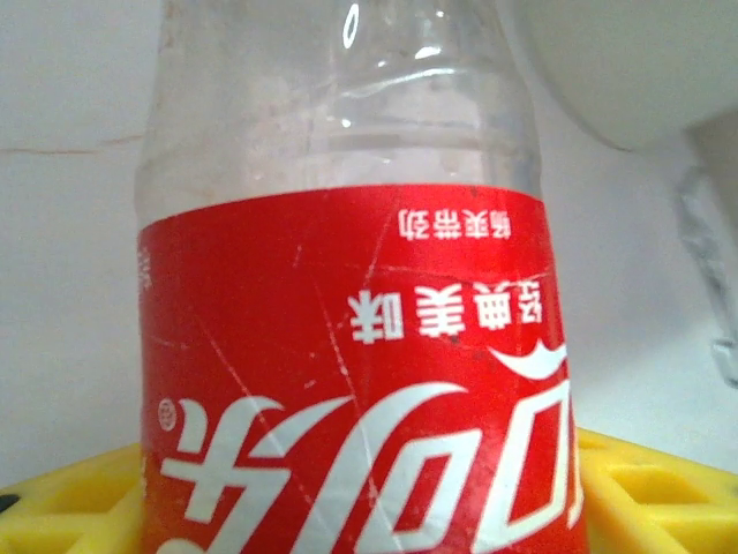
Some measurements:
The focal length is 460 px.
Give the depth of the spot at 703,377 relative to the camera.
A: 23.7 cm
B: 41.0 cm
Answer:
B
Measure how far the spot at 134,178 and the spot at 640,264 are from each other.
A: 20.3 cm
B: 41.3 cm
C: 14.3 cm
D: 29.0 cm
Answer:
B
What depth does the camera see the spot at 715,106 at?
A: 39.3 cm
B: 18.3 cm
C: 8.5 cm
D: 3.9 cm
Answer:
A
